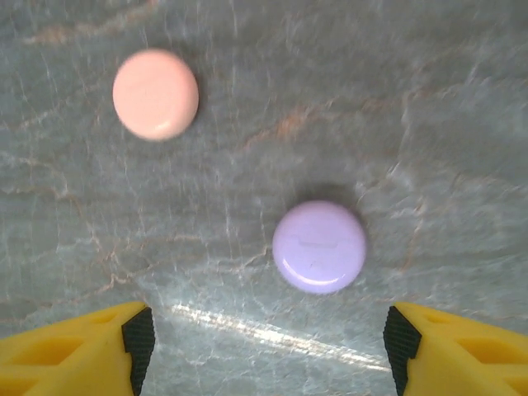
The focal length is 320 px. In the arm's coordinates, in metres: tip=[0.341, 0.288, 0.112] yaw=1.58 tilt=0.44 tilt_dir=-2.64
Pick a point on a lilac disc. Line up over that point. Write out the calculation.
Lilac disc: pixel (319, 241)
Where the gripper would land: (300, 253)
Offset right in the picture: about 0.010 m
Offset up in the picture: about 0.007 m
Picture right, in the arm's axes = (cos(yaw), sin(yaw)) = (cos(1.58), sin(1.58)) = (-0.009, 1.000)
Picture up, in the arm's axes = (-sin(yaw), cos(yaw)) = (-1.000, -0.009)
Move = offset right * picture right + offset up * picture up = 0.010 * (-0.009, 1.000) + 0.007 * (-1.000, -0.009) = (-0.007, 0.010) m
Target = tip + move = (0.341, 0.288) + (-0.007, 0.010) = (0.334, 0.298) m
Length of the move = sqrt((-0.007)^2 + 0.010^2) = 0.012 m
Lined up before the move (within 0.02 m)? 0.012 < 0.02, so yes
